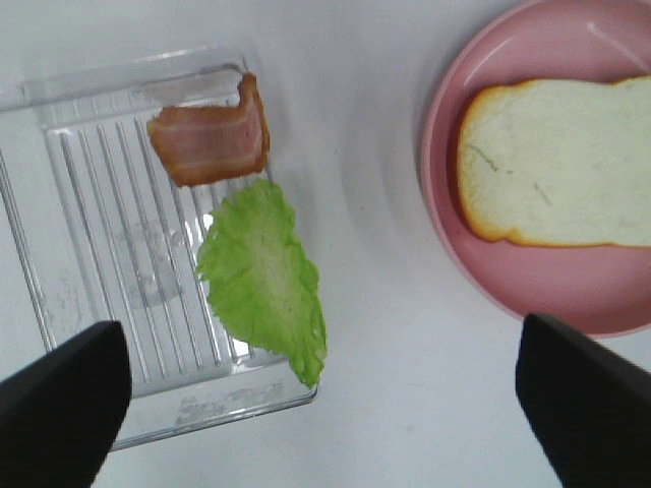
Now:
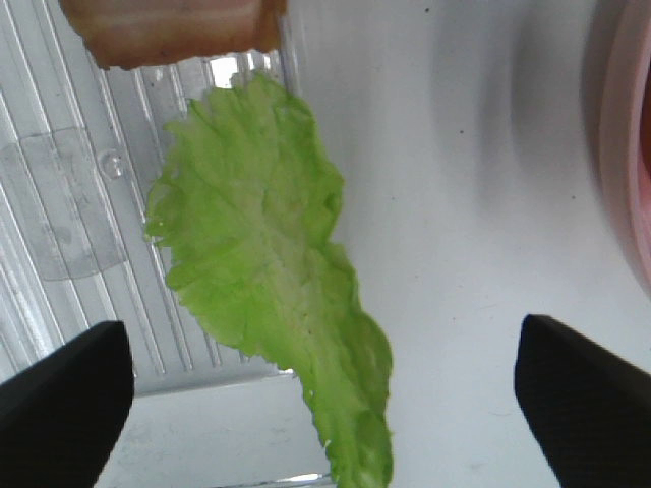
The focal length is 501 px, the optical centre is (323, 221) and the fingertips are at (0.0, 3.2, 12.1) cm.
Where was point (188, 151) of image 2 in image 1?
[221, 224]
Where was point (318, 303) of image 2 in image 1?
[293, 292]
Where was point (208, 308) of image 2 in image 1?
[230, 317]
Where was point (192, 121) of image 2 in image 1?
[223, 208]
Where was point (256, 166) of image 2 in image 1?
[257, 222]
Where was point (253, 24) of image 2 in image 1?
[254, 161]
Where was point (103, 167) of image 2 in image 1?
[173, 240]
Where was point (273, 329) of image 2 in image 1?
[269, 323]
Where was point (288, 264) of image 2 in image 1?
[276, 273]
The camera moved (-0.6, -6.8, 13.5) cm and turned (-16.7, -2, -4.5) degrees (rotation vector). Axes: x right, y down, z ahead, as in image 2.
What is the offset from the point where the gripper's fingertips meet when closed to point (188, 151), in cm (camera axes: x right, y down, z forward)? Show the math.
Match in image 1: (221, 224)
Lens distortion: small
With the camera's turn undone = (221, 224) rotated by (16.7, 2, 4.5) degrees = (241, 67)
Disparity in y = 67 − 151 = -84 px
Pixels from centre = 67 − 221 = -154 px
Depth = (focal length × move down − pixels from centre × move ahead) ÷ disparity = (501 × (-6.8) − (-154) × 13.5) ÷ (-84) = (-3406.8 − (-2079)) ÷ (-84) = -1327.8 ÷ (-84) = 15.8 cm
Right of the camera = (x − centre x) × depth ÷ focal length = (188 − 323) × 15.8 ÷ 501 = -4.3 cm
Down from the camera = (y − centre y) × depth ÷ focal length = (151 − 221) × 15.8 ÷ 501 = -2.2 cm
From the fingertips = (right, down, depth) − fingertips = (-4.3, -2.2, 15.8) − (0.0, 3.2, 12.1) = (-4.3, -5.4, 3.7) cm
Would closing now pinch that exact spot? no
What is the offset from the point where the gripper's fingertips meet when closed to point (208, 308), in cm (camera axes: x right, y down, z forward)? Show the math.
Match in image 1: (230, 317)
Lens distortion: small
With the camera's turn undone = (230, 317) rotated by (16.7, 2, 4.5) degrees = (248, 163)
Disparity in y = 163 − 308 = -145 px
Pixels from centre = 163 − 221 = -58 px
Depth = (focal length × move down − pixels from centre × move ahead) ÷ disparity = (501 × (-6.8) − (-58) × 13.5) ÷ (-145) = (-3406.8 − (-783)) ÷ (-145) = -2623.8 ÷ (-145) = 18.1 cm
Right of the camera = (x − centre x) × depth ÷ focal length = (208 − 323) × 18.1 ÷ 501 = -4.2 cm
Down from the camera = (y − centre y) × depth ÷ focal length = (308 − 221) × 18.1 ÷ 501 = 3.1 cm
From the fingertips = (right, down, depth) − fingertips = (-4.2, 3.1, 18.1) − (0.0, 3.2, 12.1) = (-4.2, -0.1, 6.0) cm
Would closing now pinch that exact spot? no
